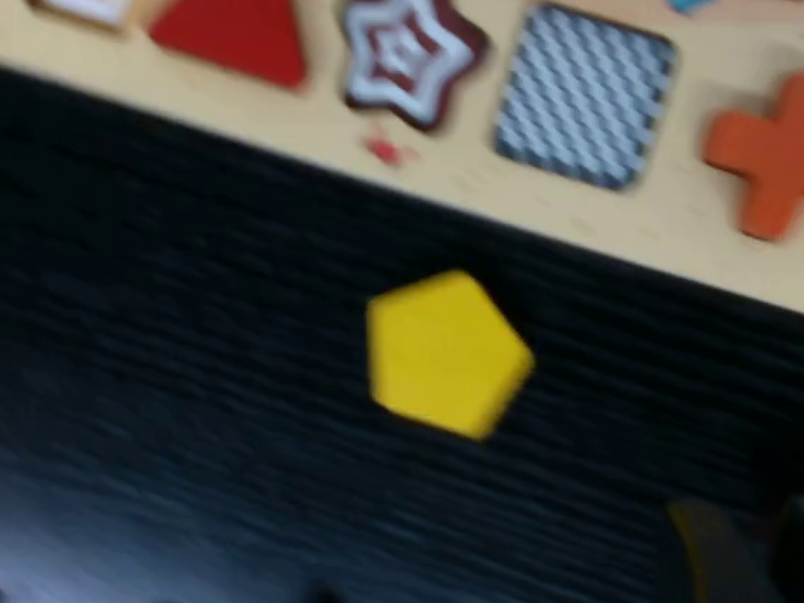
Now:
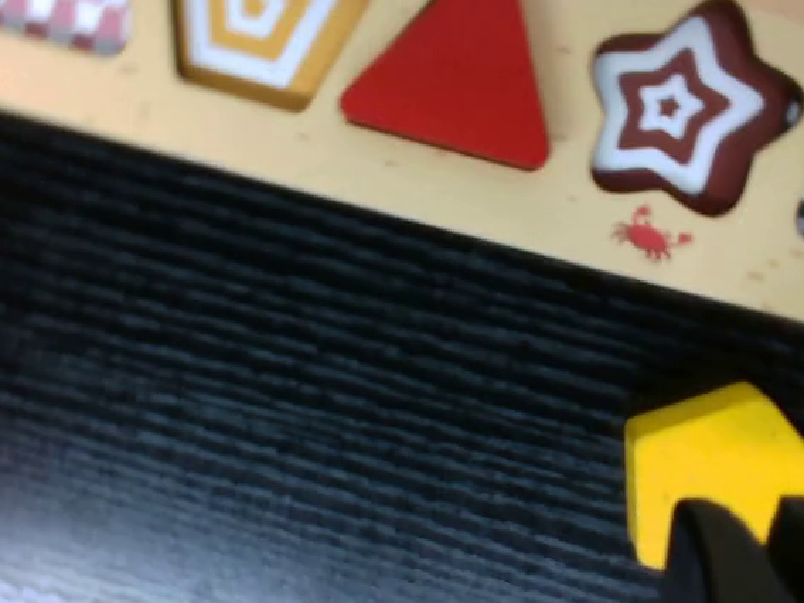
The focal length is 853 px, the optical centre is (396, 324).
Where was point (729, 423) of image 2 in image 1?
[440, 294]
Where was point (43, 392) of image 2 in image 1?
out of view
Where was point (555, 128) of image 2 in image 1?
[318, 63]
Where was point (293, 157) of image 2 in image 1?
[119, 79]
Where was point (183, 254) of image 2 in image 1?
[34, 155]
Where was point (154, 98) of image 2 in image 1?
[14, 29]
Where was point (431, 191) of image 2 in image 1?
[224, 109]
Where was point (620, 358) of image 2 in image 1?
[373, 249]
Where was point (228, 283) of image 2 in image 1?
[69, 180]
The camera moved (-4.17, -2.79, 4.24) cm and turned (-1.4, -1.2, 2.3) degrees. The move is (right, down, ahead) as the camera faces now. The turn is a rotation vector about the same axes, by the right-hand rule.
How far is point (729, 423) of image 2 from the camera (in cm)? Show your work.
In image 1: (440, 294)
Lens distortion: small
Corrected for the turn = (440, 294) rotated by (1.4, 1.2, -2.3) degrees = (456, 271)
Parallax in x = 456 − 729 = -273 px
Pixels from centre = 456 − 396 = 60 px
Depth = (focal length × move right − pixels from centre × move ahead) / parallax = (853 × (-4.17) − 60 × 4.24) / (-273) = (-3557.01 − 254.4) / (-273) = -3811.41 / (-273) = 14.0 cm
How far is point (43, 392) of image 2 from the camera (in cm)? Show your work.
In image 1: out of view, so can't triangulate
Depth ≈ 16.5 cm
